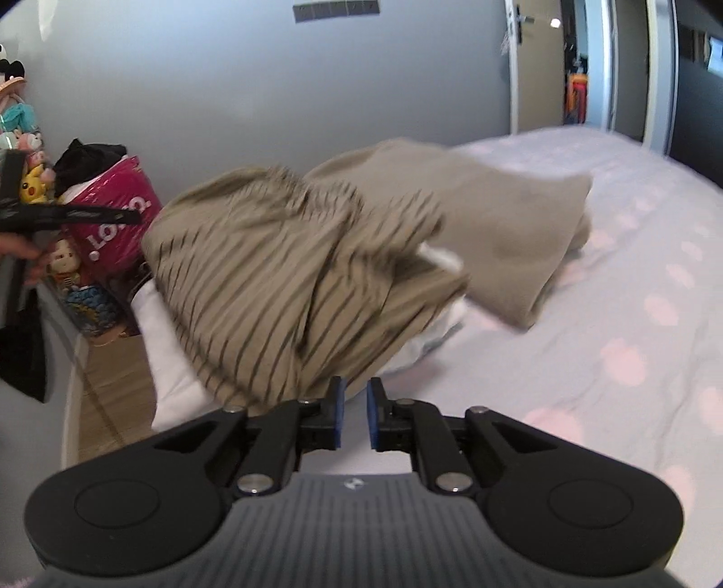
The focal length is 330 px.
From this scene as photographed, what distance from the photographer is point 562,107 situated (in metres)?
1.924

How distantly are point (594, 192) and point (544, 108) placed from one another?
5.932 feet

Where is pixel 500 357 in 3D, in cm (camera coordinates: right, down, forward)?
(16.3, 6.1, 35.8)

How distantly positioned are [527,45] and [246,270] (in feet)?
7.601

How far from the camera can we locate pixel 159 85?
37.64 inches

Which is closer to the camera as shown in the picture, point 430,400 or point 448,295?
point 448,295

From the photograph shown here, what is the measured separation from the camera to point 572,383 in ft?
1.031

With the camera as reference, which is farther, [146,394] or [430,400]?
[146,394]

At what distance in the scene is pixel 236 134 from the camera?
1.246 meters

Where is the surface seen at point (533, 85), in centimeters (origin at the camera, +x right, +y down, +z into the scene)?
(115.5, -144.4, 165.6)

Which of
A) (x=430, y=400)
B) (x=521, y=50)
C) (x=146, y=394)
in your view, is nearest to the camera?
(x=430, y=400)

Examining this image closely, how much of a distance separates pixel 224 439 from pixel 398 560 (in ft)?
0.161

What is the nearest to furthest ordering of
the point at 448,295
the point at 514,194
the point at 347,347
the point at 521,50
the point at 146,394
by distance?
the point at 347,347
the point at 448,295
the point at 514,194
the point at 146,394
the point at 521,50

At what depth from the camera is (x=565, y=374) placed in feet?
1.062

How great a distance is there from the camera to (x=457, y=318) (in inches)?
15.33

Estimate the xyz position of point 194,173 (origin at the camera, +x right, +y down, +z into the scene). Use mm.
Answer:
(-711, -561, 1252)

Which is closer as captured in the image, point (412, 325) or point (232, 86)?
point (412, 325)

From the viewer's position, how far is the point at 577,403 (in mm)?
296

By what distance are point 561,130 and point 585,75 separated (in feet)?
9.277

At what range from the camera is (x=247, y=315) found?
0.681 feet

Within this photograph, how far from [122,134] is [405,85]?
1354 millimetres

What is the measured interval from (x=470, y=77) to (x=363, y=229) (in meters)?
1.913

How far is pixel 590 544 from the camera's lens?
3.3 centimetres
